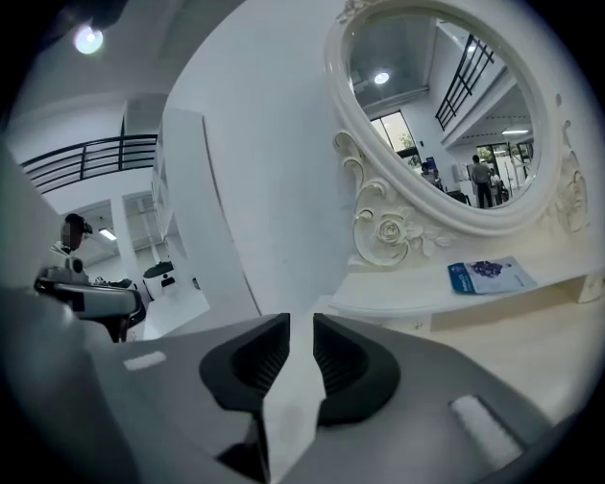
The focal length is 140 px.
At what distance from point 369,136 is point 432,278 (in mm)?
296

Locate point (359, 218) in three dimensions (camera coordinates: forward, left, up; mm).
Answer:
(301, -125, 52)

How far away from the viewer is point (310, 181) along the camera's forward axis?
0.397 meters

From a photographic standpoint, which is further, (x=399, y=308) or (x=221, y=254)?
(x=221, y=254)

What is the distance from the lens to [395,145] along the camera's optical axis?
0.235 meters

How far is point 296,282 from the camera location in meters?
0.543

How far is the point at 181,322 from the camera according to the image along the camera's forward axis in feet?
1.654

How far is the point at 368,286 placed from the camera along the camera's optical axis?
272mm

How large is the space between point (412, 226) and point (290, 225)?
13.92 inches

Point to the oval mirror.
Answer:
(436, 102)

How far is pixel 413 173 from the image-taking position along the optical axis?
0.698ft

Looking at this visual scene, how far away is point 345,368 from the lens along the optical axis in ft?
0.217

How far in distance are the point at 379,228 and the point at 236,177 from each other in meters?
0.601

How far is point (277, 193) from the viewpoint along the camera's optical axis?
48.0 centimetres

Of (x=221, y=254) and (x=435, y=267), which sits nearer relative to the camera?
(x=435, y=267)

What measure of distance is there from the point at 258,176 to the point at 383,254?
1.600 ft

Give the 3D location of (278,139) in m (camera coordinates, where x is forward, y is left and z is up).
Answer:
(0.413, 0.080, 0.336)

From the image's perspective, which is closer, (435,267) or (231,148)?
(435,267)
